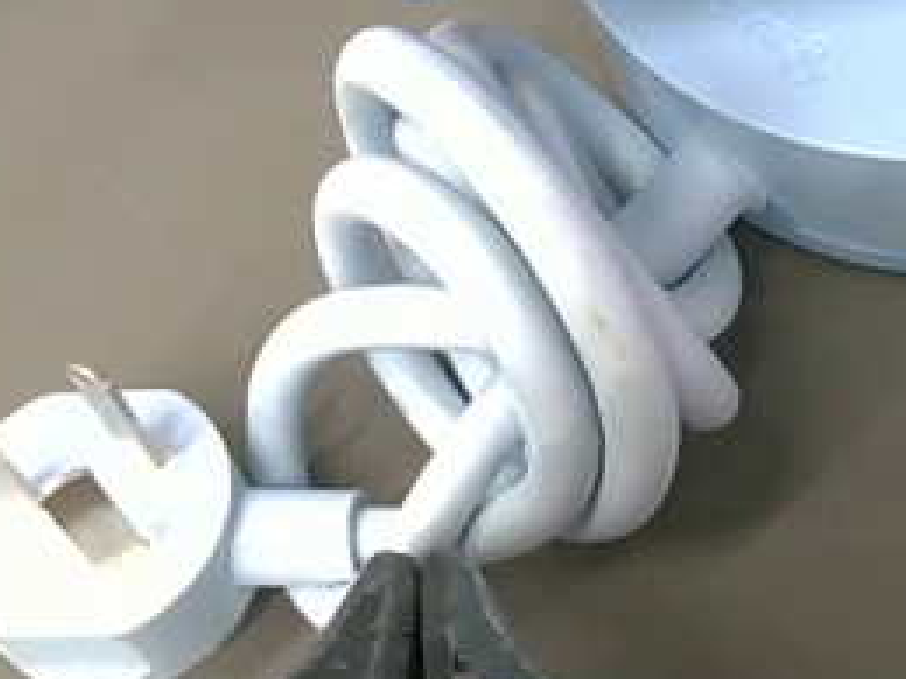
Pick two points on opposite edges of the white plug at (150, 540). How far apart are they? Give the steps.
Actual span: about 3.7 cm
Opposite edges: (100, 378), (189, 666)
Span in pixels = sqrt((189 - 100)^2 + (666 - 378)^2) = 301 px
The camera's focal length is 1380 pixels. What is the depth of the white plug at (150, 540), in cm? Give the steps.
Depth = focal length * actual span / span in pixels = 1380 * 3.7 / 301 = 17.0 cm
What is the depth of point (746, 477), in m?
0.160
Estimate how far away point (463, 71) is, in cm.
13.3
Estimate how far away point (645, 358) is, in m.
0.128
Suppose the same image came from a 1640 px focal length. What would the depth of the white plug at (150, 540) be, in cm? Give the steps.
Depth = focal length * actual span / span in pixels = 1640 * 3.7 / 301 = 20.2 cm
